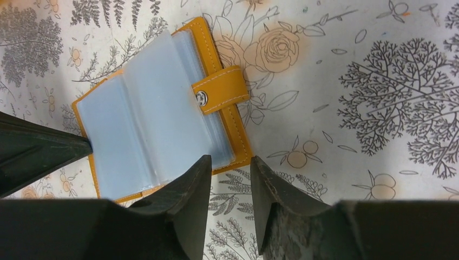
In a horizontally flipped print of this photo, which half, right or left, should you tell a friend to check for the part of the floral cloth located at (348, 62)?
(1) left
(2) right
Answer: 1
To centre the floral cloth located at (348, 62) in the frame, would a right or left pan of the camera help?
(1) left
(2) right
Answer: 2
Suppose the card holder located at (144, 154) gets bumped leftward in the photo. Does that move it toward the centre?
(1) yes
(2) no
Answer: 2
